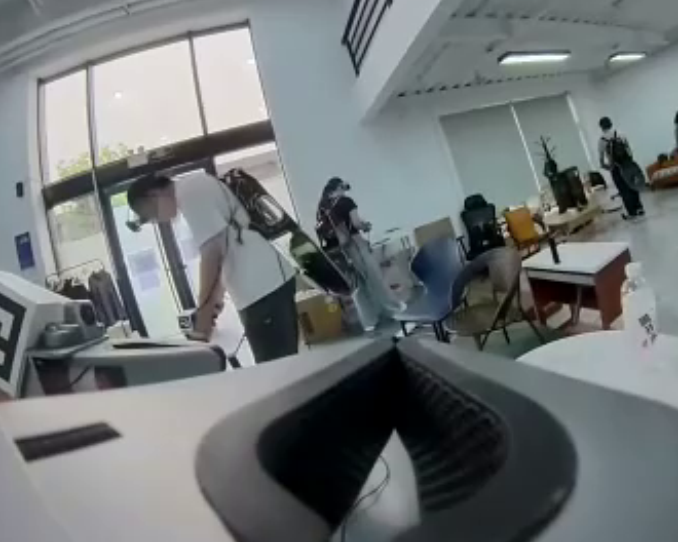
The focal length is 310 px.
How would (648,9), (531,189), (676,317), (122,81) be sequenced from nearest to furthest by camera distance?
(676,317)
(648,9)
(122,81)
(531,189)

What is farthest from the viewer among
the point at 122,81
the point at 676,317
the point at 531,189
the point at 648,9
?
the point at 531,189

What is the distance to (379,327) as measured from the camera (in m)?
3.422

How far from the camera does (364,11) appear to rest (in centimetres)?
289.3

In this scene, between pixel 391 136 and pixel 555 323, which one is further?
pixel 391 136

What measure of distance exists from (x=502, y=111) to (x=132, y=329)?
22.532 ft

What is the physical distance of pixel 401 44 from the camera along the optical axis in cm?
221.2

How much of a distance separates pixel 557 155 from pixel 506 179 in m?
1.230

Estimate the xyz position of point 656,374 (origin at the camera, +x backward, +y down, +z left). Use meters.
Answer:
(-0.432, 0.254, -0.600)

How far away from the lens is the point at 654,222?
2.980m

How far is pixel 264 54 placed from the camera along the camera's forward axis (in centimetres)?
376.2

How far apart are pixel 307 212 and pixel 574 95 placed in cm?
552.8

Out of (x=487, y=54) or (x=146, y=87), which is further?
(x=146, y=87)

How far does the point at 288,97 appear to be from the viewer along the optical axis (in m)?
3.928

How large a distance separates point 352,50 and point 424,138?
5.685 feet

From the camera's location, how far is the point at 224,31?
3.831 metres

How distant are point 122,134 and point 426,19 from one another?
4386 mm

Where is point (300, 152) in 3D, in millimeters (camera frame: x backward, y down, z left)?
(-4081, -1593, 563)

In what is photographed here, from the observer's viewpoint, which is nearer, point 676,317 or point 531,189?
point 676,317

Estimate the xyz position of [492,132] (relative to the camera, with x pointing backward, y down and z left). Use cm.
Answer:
(-450.5, -232.4, -261.6)

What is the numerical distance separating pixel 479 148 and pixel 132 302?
584.4 centimetres

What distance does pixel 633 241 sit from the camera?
2.894 metres

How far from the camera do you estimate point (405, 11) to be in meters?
1.931
